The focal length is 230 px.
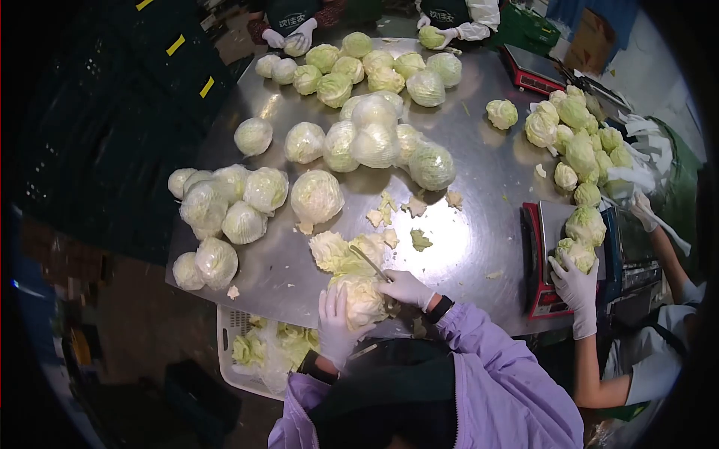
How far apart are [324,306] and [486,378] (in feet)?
1.082

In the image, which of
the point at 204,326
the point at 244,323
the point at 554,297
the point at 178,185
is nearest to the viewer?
the point at 554,297

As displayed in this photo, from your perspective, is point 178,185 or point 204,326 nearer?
point 178,185

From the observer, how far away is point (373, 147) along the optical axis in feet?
1.646

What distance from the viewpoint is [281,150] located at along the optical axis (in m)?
0.749

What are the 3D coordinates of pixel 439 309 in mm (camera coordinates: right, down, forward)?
(140, 161, 381)

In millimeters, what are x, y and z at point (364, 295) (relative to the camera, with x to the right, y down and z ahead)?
(4, 148, 446)

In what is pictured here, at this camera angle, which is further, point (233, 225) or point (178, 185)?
point (178, 185)

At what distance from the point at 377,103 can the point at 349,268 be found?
43.0 centimetres

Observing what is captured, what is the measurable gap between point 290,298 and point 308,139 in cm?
43.9

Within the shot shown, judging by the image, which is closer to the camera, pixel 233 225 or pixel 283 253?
pixel 233 225

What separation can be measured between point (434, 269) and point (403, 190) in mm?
231

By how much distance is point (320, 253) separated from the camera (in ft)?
1.919

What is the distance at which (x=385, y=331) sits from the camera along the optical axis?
524 mm

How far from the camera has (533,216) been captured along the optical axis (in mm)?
489

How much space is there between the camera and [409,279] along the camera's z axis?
1.430 ft

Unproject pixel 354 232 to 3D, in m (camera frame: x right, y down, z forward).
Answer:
(-0.021, 0.029, 0.606)

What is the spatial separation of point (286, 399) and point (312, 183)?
1.434 ft

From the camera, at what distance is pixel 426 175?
53.7 centimetres

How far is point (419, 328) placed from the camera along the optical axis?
507mm

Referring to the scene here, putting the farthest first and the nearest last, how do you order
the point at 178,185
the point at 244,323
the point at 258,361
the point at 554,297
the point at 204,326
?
1. the point at 204,326
2. the point at 244,323
3. the point at 258,361
4. the point at 178,185
5. the point at 554,297

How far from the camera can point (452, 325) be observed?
0.355 meters

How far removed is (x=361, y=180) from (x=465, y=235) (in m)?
0.335
